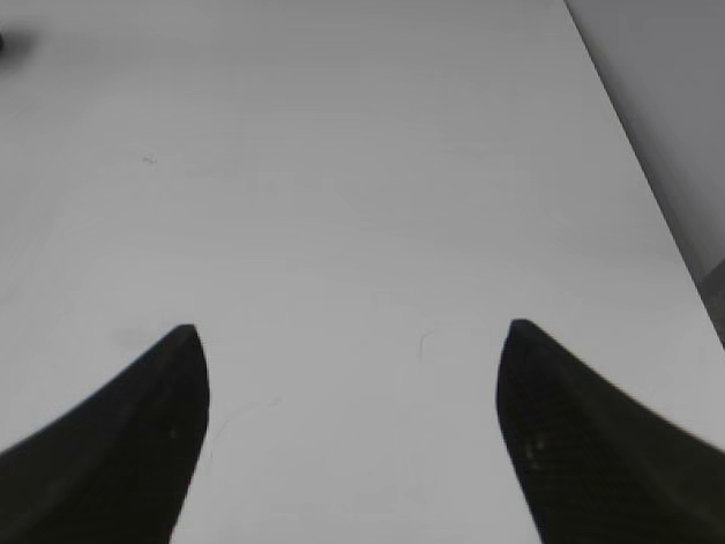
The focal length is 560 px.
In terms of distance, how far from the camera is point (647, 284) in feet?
1.345

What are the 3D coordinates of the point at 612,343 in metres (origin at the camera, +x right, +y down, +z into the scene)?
(0.166, 0.047, 0.380)

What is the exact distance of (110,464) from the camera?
0.255 feet

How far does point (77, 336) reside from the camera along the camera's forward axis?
355 millimetres

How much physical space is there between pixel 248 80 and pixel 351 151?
0.126 meters

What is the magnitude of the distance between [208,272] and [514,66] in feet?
1.178

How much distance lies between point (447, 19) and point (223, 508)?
50.4 cm

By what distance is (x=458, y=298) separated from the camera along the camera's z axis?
39.1 cm

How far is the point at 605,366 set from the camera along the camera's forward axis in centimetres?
37.0

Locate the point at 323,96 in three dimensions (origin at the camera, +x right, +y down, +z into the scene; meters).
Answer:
(-0.035, -0.157, 0.502)

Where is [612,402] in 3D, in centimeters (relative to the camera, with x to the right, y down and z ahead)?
(3.8, 2.0, 8.8)

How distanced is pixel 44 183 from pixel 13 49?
6.97 inches

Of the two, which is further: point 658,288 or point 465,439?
point 658,288

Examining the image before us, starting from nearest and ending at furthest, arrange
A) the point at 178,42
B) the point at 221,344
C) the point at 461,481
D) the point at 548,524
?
1. the point at 548,524
2. the point at 461,481
3. the point at 221,344
4. the point at 178,42

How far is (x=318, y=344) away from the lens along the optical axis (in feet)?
1.194

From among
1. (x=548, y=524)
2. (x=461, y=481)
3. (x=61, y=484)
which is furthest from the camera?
(x=461, y=481)

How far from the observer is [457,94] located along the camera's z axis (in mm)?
517

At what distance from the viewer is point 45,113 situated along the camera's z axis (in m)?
0.464

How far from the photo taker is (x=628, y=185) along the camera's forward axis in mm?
465

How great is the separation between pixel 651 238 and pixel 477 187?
0.446 ft

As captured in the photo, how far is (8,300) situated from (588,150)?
453 millimetres

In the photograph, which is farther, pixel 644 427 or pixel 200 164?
pixel 200 164

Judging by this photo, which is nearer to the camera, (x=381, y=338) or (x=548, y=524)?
(x=548, y=524)
